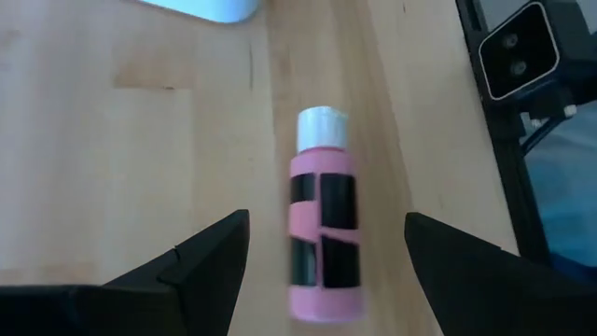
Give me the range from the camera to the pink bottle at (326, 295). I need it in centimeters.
12.7 cm

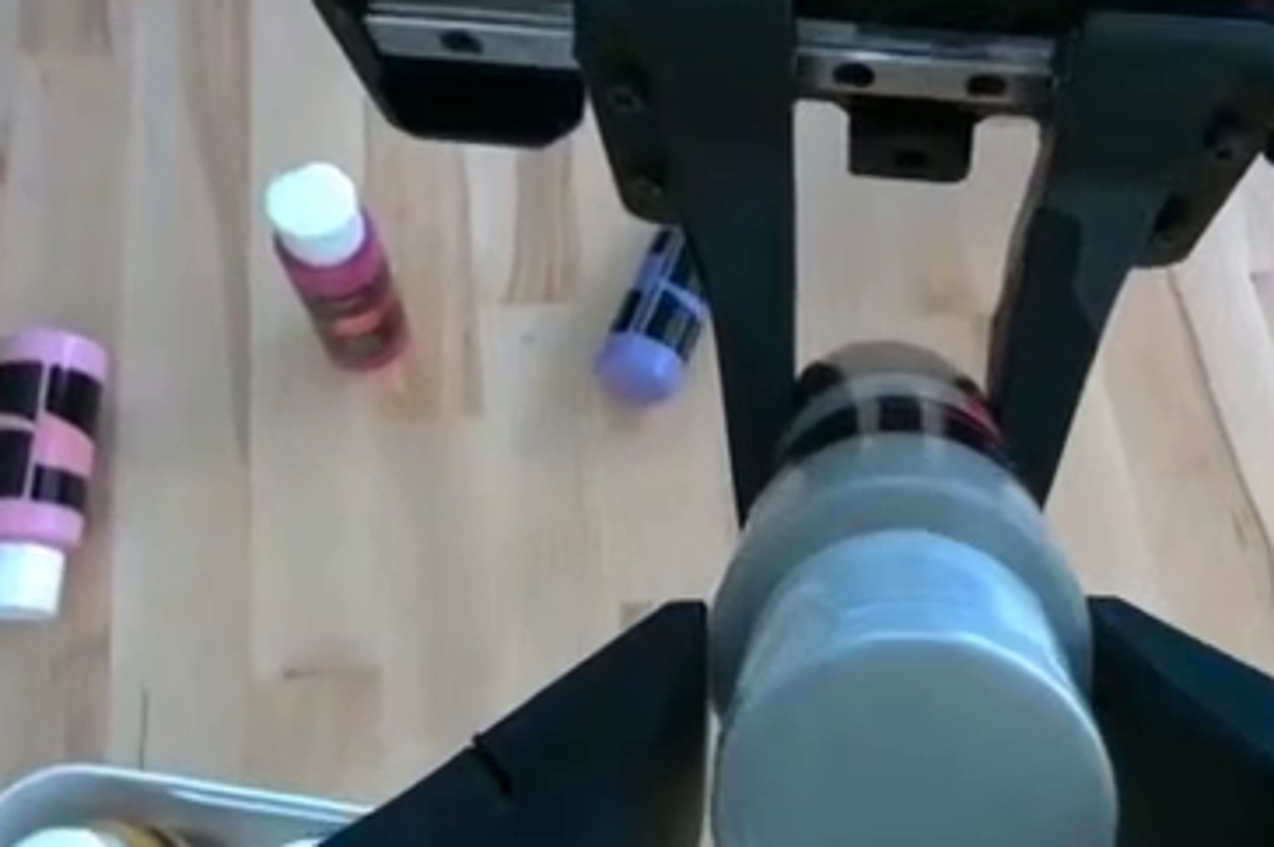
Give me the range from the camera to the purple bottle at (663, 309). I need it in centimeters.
44.3 cm

